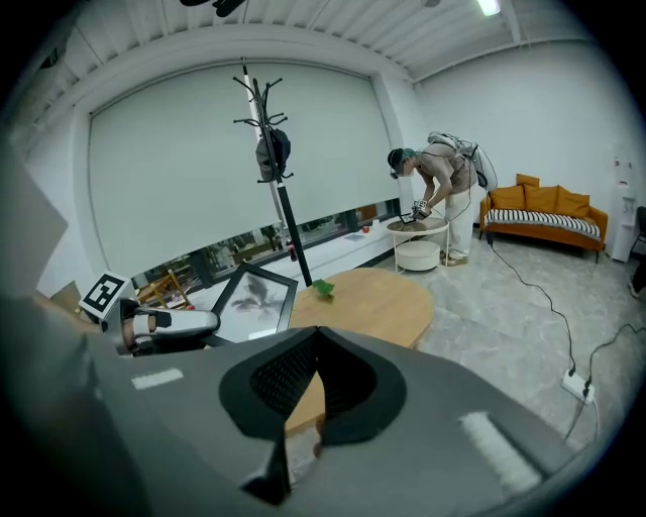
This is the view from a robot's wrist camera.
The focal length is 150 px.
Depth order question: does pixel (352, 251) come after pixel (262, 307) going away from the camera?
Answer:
yep
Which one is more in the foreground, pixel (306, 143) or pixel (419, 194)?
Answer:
pixel (306, 143)
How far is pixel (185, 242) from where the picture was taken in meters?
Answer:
around 1.0 m
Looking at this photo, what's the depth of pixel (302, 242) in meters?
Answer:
around 1.6 m
